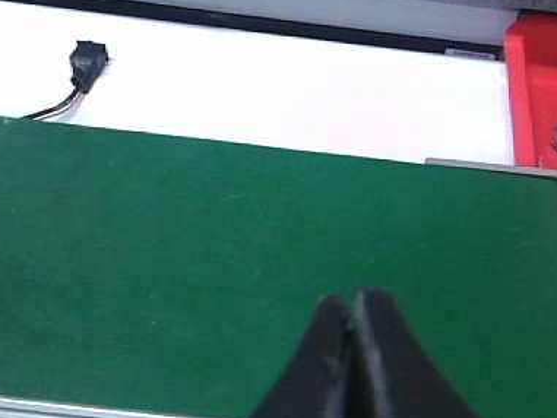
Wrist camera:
> In this photo, does point column 386, row 361 lie less than 20 cm from the point the shot was taken from? Return a boolean.
True
> I'm trying to figure out if point column 411, row 230 or point column 434, row 126 is closer to the camera. Which?
point column 411, row 230
> How far away from the viewer does point column 304, row 124 sit? Answer in centimetres. Digits only.
49.6
> Report the point-to-point distance between point column 370, row 274 and point column 344, row 50. Answer in centimetres. Digits only.
25.4
> How long would a straight line from point column 190, row 355 to point column 304, row 124 be? Answer in centimetres. Digits only.
22.1
> Quick one: point column 190, row 355 nearer the lens than point column 344, row 50? Return a boolean.
True
